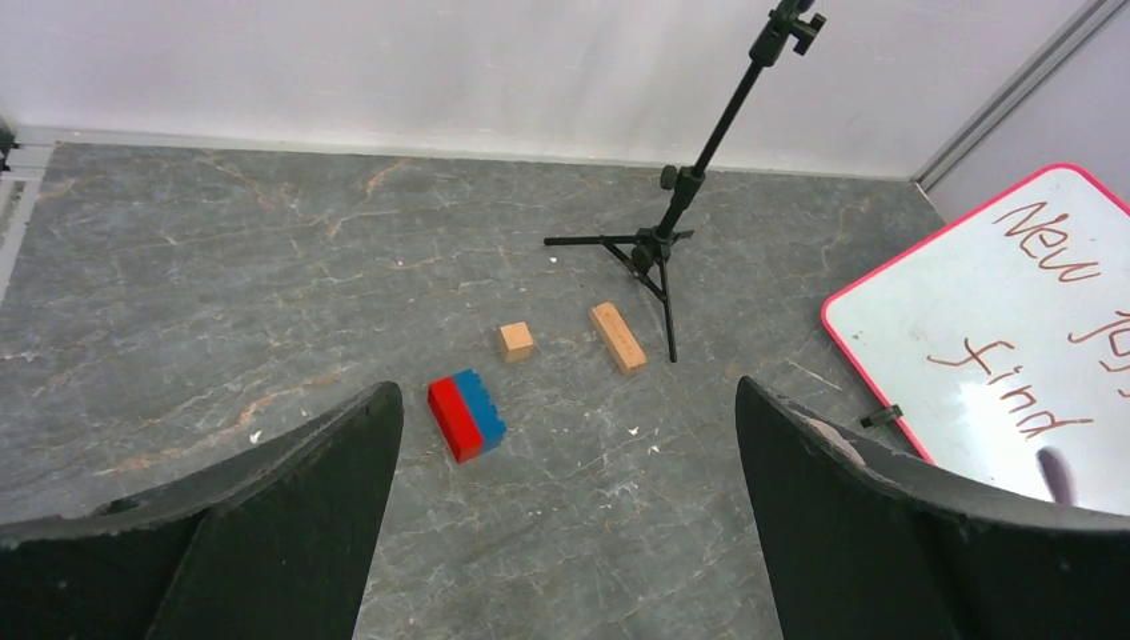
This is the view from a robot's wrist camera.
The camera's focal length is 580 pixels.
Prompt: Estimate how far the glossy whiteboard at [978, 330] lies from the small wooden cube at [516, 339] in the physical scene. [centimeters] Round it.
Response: 47 cm

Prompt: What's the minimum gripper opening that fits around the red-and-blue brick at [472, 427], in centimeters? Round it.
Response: 4 cm

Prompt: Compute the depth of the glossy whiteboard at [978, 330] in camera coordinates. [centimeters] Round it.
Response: 59 cm

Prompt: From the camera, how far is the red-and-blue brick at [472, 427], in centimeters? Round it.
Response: 46 cm

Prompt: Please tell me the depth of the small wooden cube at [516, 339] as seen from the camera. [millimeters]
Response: 524 mm

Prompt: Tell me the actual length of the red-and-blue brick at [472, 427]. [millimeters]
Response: 67 mm

